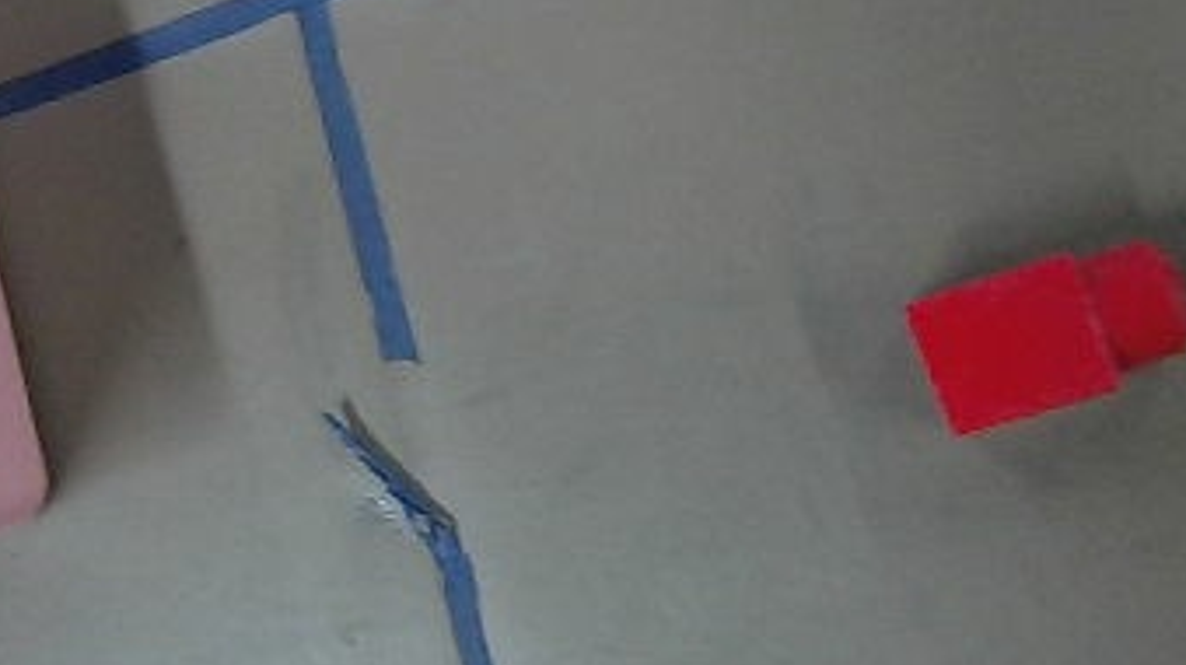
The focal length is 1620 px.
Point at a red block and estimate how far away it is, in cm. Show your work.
Position in the image: (1030, 341)
Opposite edges: (1037, 265), (1077, 399)
Span in the image = sqrt((1077 - 1037)**2 + (399 - 265)**2) = 140 px
Real span ~ 3.0 cm
Distance from the camera = focal length * real span / span in the image = 1620 * 3.0 / 140 = 34.7 cm
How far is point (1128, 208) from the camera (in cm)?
37.0
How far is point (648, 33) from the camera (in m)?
0.406
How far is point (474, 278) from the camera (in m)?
0.421
